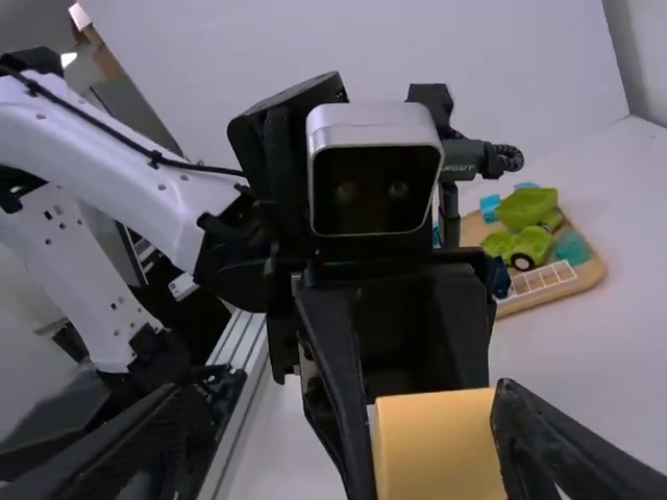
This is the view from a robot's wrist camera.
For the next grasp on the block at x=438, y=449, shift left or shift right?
right
